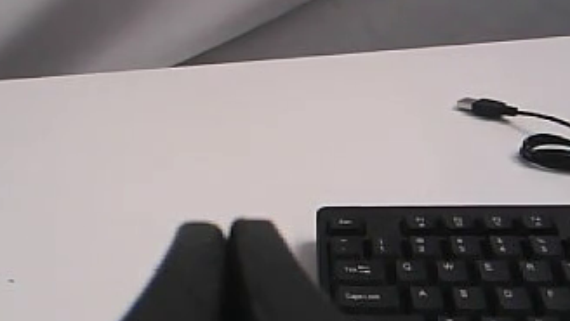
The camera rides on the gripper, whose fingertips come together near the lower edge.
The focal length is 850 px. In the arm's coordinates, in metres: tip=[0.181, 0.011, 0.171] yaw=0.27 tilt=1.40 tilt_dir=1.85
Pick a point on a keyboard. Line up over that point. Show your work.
Keyboard: at (534, 294)
Going straight down, the gripper lands: below the image
Error right in the image ≈ 0.126 m
Error up in the image ≈ 0.190 m
Image right, in the arm's axes = (cos(yaw), sin(yaw)) = (cos(0.27), sin(0.27)) = (0.964, 0.267)
Image up, in the arm's axes = (-sin(yaw), cos(yaw)) = (-0.267, 0.964)
Move = error right · image right + error up · image up = 0.126 · (0.964, 0.267) + 0.190 · (-0.267, 0.964) = (0.071, 0.217) m
Target = tip + move = (0.181, 0.011) + (0.071, 0.217) = (0.252, 0.228) m
Length of the move = √(0.071² + 0.217²) = 0.228 m
Already lined up (within 0.02 m)? 0.228 ≥ 0.02, so no
